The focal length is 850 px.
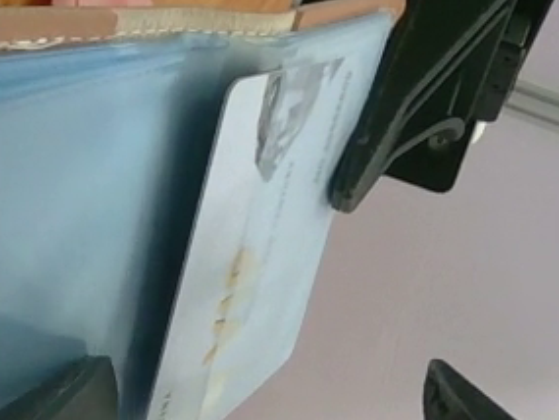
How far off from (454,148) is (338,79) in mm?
163

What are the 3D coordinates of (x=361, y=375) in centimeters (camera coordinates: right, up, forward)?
(7.8, -15.8, 79.2)

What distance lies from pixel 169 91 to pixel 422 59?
3.50 inches

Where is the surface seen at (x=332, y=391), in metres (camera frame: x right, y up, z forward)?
(0.050, -0.171, 0.783)

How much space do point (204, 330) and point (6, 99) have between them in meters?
0.074

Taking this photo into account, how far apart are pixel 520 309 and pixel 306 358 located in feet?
0.731

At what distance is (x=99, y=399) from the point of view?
5.38 inches

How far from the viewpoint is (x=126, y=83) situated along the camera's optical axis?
12.1cm

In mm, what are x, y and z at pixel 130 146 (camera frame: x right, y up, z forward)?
(-22, 9, 126)

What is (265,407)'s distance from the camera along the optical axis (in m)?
0.771

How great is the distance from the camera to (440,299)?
837mm

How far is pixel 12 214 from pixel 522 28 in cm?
19.0

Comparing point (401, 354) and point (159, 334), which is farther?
point (401, 354)

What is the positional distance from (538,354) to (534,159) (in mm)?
229

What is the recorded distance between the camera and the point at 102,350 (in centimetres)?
14.2

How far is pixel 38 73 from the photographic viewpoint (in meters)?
0.106

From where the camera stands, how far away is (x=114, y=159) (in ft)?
0.410

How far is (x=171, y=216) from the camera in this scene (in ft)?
0.473

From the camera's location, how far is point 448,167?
0.332 metres
